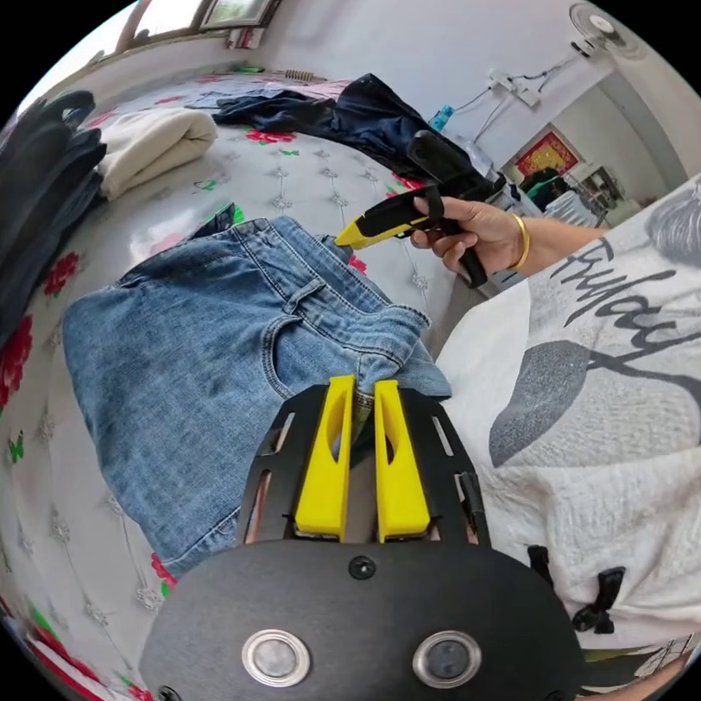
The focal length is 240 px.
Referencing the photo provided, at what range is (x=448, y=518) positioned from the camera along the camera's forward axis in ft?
0.182

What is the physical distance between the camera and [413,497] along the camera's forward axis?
0.063 meters

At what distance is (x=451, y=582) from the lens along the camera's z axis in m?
0.035

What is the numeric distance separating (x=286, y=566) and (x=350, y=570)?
0.59 inches

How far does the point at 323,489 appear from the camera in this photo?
0.066m

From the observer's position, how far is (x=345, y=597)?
3.4 cm

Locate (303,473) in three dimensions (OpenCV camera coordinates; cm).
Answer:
(-1.6, 3.9, 7.1)

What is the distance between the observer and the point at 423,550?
4.3 cm

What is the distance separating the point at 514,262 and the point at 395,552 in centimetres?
30.2

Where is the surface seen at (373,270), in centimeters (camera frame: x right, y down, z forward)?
(3.5, -12.7, 37.6)

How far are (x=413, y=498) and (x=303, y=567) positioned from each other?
0.038 metres

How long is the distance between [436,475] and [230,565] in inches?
2.59

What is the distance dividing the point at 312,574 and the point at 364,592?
0.040 feet

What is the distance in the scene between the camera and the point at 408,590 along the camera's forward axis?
1.36 inches

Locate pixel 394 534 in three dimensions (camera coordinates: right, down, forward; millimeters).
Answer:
(12, 51, 55)

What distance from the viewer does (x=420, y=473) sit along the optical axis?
0.070m

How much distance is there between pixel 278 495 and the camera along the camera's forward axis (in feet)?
0.207
